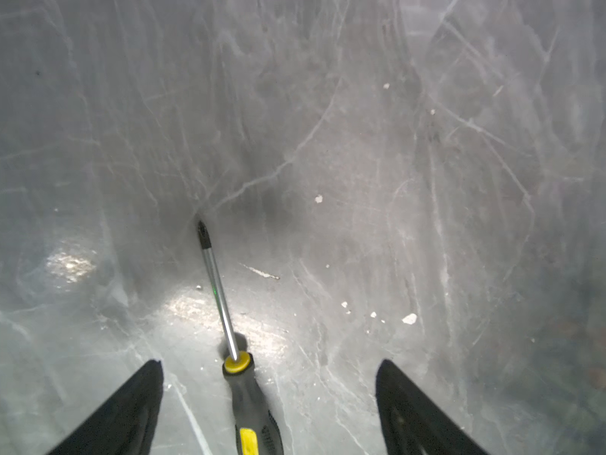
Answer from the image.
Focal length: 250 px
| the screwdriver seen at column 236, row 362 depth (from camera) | 0.135 m |
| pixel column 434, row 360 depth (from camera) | 0.214 m |
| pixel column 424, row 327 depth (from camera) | 0.202 m |
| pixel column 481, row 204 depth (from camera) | 0.204 m |
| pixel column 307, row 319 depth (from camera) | 0.158 m |
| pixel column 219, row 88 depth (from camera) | 0.116 m |
